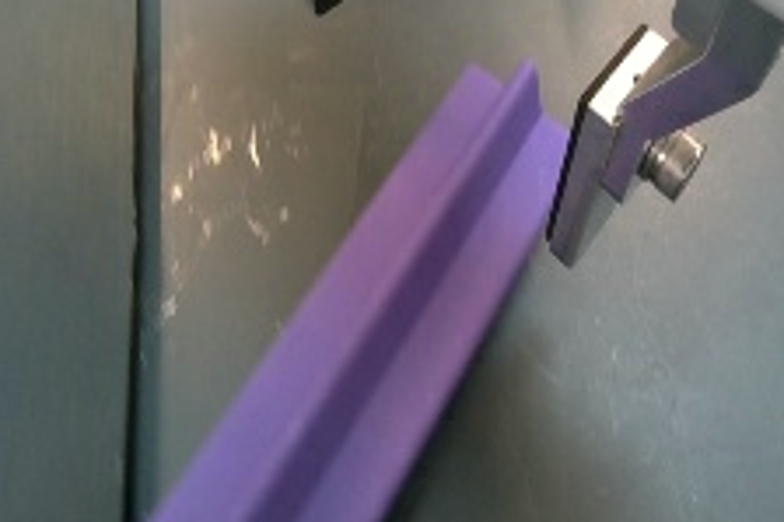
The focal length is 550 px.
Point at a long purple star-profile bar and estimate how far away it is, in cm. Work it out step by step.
Position in the image: (274, 520)
Edge pixels: (284, 332), (427, 433)
Span in pixels = √((427 - 284)² + (433 - 332)²) = 175 px
True span ≈ 4.2 cm
Depth = focal length · true span / span in pixels = 550 · 4.2 / 175 = 13.2 cm
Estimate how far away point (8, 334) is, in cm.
14.3
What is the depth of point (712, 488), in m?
0.151
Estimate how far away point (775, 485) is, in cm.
15.0
